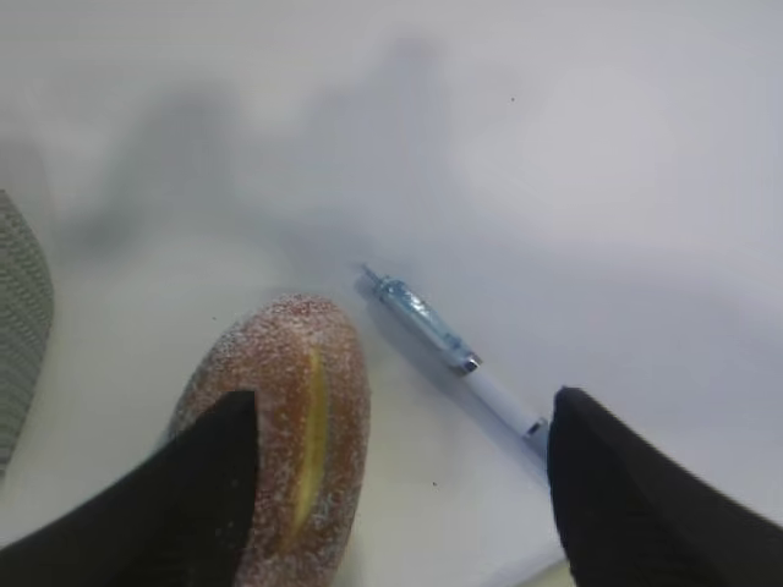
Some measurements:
**Question:** Along the approach vector, what's the offset from the TCP to the pen at [443, 340]?
a: 7.3 cm b: 11.2 cm
**Answer:** b: 11.2 cm

**Question:** Need the left-right offset of the bread at [299, 391] wrt the fingertips.
a: left: 3.0 cm b: right: 3.0 cm
**Answer:** a: left: 3.0 cm

**Question:** aim check on the pen at [443, 340], tolerance 2 cm
a: Yes b: No
**Answer:** b: No

**Question:** Along the line the hand is pointing, how far ahead of the fingertips does the bread at [299, 391] lie?
a: 11.9 cm b: 5.3 cm c: 7.9 cm d: 17.8 cm
**Answer:** b: 5.3 cm

